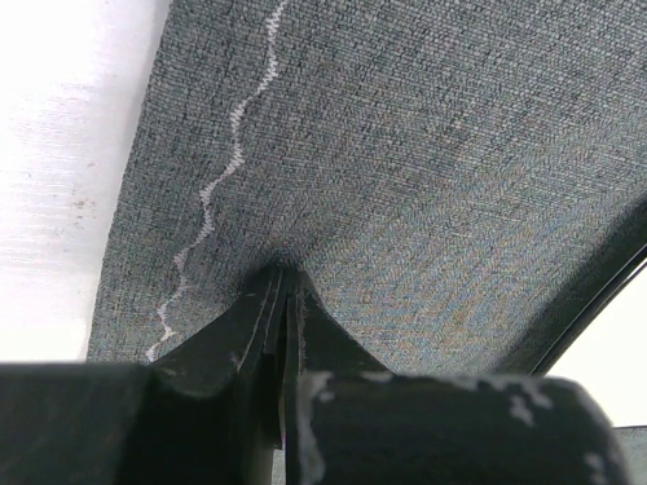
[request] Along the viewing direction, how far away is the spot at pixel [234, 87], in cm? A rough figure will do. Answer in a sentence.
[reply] Seen from the camera, the spot at pixel [234, 87] lies at a depth of 10 cm.
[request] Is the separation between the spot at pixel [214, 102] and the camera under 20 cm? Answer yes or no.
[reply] yes
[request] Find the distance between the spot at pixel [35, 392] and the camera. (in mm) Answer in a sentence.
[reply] The spot at pixel [35, 392] is at a depth of 33 mm.
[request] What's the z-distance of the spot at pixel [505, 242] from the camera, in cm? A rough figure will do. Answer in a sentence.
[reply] The estimated depth of the spot at pixel [505, 242] from the camera is 15 cm.
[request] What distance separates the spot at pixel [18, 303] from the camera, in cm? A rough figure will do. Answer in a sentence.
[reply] The spot at pixel [18, 303] lies at roughly 13 cm from the camera.
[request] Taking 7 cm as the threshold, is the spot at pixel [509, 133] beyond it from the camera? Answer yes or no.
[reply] yes
